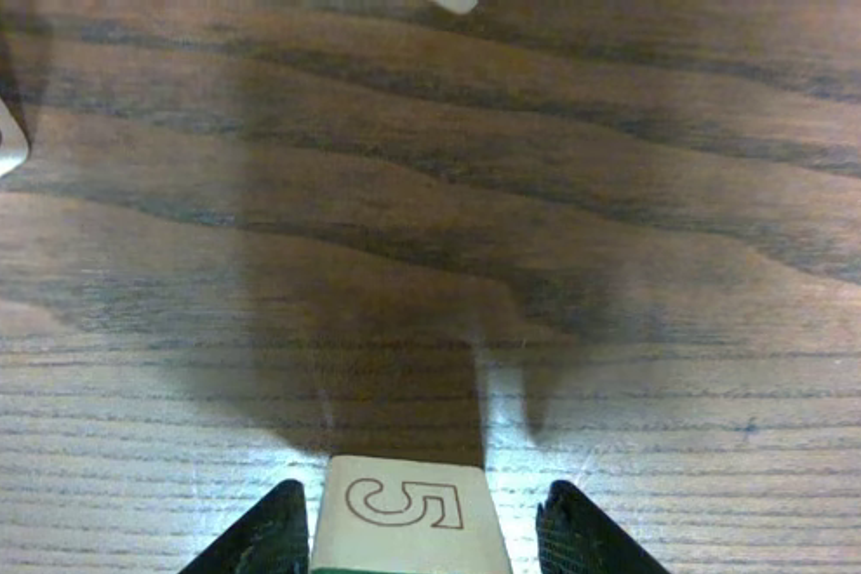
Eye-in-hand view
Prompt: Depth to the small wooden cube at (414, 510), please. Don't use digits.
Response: Nine centimetres.

